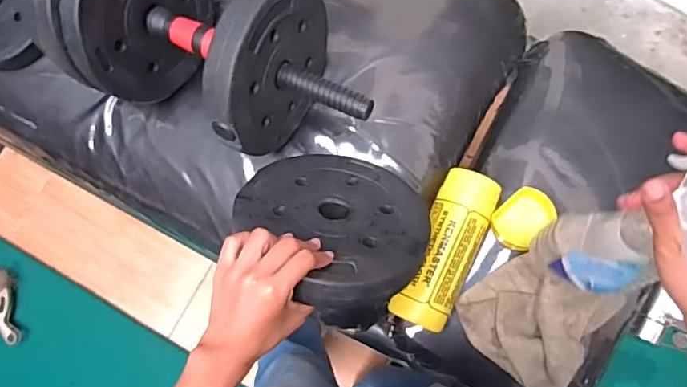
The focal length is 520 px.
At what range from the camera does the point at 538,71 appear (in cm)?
67.8

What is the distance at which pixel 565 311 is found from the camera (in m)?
0.56

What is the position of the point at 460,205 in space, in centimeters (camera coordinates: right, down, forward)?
(12.9, 1.5, 58.0)

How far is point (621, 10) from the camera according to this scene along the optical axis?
1279mm

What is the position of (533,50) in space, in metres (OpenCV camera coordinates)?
(0.244, -0.182, 0.695)

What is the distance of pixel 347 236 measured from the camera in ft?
1.60

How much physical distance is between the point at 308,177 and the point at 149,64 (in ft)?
0.75

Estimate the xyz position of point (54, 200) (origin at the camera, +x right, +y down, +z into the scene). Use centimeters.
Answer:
(-73.6, 2.0, 131.1)

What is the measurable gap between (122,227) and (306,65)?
3.116 feet

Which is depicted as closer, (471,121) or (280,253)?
(280,253)

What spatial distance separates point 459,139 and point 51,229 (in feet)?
3.67

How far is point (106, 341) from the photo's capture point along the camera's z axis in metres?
1.29

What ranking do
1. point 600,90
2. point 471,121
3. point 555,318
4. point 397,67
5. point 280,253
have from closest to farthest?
point 280,253
point 555,318
point 471,121
point 600,90
point 397,67

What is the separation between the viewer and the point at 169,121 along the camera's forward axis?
0.65 m

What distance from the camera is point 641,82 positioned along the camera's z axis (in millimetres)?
691

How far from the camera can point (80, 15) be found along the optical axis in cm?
50.9

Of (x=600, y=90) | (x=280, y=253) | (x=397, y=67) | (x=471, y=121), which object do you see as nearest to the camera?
(x=280, y=253)

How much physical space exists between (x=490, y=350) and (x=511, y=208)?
0.16 meters

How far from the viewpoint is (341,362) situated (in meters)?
1.22

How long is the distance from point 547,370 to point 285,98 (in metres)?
0.41

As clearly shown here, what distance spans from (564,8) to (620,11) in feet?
0.43

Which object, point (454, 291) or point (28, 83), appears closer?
point (454, 291)

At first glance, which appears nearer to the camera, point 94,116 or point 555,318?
point 555,318
